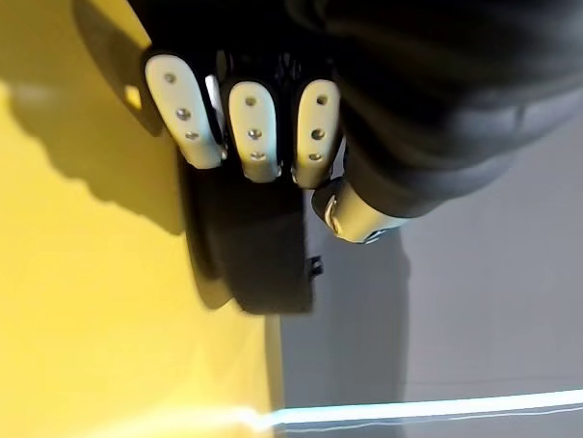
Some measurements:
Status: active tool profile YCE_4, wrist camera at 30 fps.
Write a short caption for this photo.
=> Robot hand beside a yellow surface
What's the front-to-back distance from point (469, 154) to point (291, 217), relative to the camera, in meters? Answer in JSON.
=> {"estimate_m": 0.060}
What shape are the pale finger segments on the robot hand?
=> Elongated with rounded ends
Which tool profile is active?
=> YCE_4
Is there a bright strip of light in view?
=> Yes, along the bottom.
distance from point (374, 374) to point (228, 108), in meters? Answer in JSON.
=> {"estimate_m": 0.746}
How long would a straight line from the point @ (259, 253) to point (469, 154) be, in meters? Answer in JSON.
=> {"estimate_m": 0.091}
